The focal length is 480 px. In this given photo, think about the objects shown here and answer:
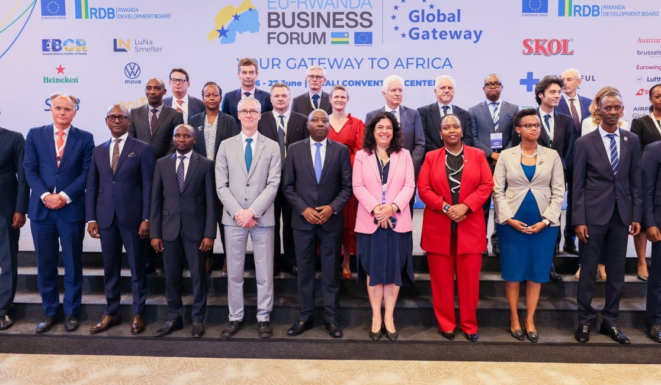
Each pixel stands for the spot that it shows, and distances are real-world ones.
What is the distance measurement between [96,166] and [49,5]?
14.5ft

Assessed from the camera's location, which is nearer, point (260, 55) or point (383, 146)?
point (383, 146)

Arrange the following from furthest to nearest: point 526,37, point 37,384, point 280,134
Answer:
1. point 526,37
2. point 280,134
3. point 37,384

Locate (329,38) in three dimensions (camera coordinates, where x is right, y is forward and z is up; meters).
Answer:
(-0.01, 6.44, 2.07)

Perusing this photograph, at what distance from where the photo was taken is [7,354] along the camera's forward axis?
3462 mm

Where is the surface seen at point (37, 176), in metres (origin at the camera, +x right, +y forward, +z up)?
(-2.15, 3.55, 0.12)

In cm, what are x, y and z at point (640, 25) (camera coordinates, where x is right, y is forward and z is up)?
(409, 631, 221)

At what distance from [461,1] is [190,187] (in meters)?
4.70

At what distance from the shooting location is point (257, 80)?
21.8ft

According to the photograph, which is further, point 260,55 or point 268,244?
point 260,55

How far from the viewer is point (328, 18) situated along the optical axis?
6.41 metres

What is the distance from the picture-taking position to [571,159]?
3.89 m

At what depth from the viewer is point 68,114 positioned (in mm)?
3589

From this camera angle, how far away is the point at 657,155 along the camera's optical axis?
3316 mm

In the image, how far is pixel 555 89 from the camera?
3750mm

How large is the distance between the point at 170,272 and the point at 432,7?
16.0 feet

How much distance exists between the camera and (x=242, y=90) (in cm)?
426

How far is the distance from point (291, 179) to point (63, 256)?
1.81 metres

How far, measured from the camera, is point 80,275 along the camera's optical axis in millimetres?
3667

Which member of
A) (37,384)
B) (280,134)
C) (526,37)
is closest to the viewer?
(37,384)

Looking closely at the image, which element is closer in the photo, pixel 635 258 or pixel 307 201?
pixel 307 201

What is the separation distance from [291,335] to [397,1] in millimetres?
4714

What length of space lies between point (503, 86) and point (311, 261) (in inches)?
175
